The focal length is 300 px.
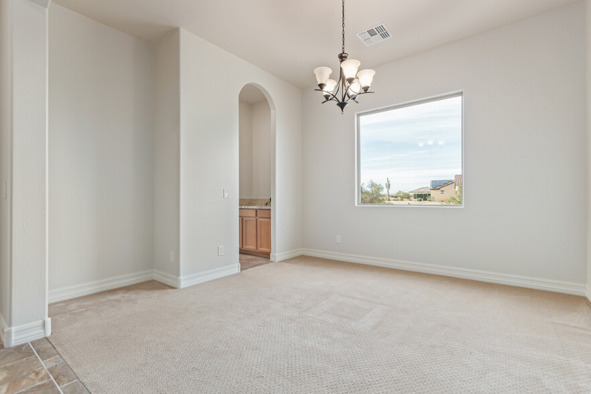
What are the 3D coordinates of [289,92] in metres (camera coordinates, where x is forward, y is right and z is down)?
(5.16, -0.11, -1.82)

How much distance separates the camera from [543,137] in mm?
3279

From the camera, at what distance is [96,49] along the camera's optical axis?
332cm

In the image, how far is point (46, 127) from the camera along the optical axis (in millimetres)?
2291

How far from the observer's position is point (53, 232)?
3031mm

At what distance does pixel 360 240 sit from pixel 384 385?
313 cm

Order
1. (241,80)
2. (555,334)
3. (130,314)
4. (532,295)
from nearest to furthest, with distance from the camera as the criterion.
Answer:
1. (555,334)
2. (130,314)
3. (532,295)
4. (241,80)

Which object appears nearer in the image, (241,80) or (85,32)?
(85,32)

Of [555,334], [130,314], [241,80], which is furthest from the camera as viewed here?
[241,80]

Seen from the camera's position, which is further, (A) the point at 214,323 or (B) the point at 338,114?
(B) the point at 338,114

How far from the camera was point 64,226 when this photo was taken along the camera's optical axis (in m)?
3.10

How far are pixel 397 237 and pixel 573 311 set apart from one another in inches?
78.6

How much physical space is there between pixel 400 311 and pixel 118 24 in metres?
4.31

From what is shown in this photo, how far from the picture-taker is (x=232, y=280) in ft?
12.4

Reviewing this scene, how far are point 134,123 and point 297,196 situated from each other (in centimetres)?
277

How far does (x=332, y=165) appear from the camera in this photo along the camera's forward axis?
198 inches

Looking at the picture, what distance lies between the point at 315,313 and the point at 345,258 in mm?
2286

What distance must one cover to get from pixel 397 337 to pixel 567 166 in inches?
107

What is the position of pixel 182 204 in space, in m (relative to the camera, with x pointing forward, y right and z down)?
(3.50, -1.34, 0.08)

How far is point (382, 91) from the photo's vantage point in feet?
14.6

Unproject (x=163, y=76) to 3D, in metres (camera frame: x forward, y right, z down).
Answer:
(3.71, -1.65, -1.52)

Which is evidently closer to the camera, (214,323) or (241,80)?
(214,323)

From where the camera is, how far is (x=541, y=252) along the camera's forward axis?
330cm
